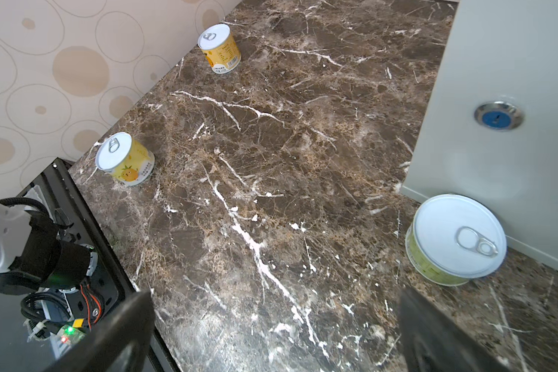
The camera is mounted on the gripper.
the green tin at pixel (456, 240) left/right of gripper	Right.
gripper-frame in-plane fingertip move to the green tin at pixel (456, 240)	Right: 17.7cm and down: 8.7cm.
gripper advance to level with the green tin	11.9cm.
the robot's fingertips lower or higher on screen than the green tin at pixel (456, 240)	Lower.
